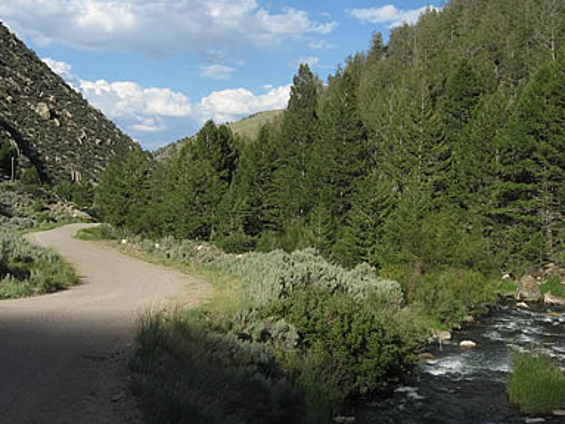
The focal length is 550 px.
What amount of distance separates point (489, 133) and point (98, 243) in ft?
108

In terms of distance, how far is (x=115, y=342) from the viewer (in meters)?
9.17

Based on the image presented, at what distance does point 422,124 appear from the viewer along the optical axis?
4871 centimetres

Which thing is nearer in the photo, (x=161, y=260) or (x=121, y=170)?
(x=161, y=260)

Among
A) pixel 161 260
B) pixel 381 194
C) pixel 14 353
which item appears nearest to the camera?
pixel 14 353

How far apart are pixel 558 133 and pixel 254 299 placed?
35.6 m

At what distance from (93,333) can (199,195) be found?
112ft

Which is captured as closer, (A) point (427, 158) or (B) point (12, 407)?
(B) point (12, 407)

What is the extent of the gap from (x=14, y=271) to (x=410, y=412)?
12842mm

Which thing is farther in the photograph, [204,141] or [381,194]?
[204,141]

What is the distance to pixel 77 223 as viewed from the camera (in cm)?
6405

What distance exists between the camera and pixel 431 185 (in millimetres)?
47221

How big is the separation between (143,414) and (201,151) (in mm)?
48091

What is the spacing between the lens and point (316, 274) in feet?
62.3

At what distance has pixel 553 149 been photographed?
4163 cm

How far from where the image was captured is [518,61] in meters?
76.2

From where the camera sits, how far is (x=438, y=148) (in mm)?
48295

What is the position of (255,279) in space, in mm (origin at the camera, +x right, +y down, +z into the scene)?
(-845, 2154, 17330)

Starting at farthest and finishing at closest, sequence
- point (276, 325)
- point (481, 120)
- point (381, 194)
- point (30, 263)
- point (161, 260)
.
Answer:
point (481, 120) → point (381, 194) → point (161, 260) → point (30, 263) → point (276, 325)

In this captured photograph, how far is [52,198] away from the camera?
243 feet

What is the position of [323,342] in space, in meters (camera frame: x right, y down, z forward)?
(1.01, 3.19, 13.40)

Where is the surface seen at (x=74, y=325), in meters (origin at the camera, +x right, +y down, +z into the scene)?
(-3.97, 2.17, 10.30)

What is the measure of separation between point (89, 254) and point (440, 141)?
32.5 m
